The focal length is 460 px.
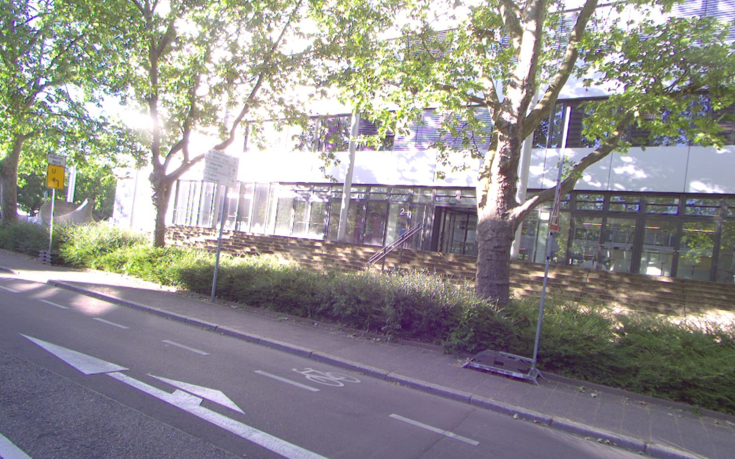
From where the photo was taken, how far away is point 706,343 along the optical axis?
306 inches

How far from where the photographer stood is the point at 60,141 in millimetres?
22156

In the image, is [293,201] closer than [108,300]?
No

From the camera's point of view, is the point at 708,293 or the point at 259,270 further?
the point at 708,293

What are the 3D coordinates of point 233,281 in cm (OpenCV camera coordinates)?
(-333, 125, 1131)

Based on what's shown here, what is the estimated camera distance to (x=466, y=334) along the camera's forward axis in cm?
810

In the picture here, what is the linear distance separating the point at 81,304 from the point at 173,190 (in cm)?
599

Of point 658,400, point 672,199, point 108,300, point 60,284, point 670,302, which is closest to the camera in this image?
point 658,400

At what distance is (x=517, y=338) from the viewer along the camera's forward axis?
7.83m

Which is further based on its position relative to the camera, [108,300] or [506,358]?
[108,300]

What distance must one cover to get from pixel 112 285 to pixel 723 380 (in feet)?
42.2

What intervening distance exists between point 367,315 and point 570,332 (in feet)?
12.0

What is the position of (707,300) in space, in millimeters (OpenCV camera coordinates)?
(9277, 1884, 12888)

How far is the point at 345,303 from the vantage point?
9.36 m

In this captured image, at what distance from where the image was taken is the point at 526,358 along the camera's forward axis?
726 cm

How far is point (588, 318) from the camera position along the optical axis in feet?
28.4

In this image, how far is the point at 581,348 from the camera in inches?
292

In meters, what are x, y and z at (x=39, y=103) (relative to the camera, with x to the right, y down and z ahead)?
(-12.26, -4.53, 17.12)

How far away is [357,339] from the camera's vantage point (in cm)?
879

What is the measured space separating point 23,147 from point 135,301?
18.3m

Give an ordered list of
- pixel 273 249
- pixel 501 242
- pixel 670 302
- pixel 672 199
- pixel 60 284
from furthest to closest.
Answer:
1. pixel 672 199
2. pixel 273 249
3. pixel 670 302
4. pixel 60 284
5. pixel 501 242

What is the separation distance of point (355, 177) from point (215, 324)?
17056 millimetres

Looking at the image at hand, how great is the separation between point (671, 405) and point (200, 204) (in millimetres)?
29792
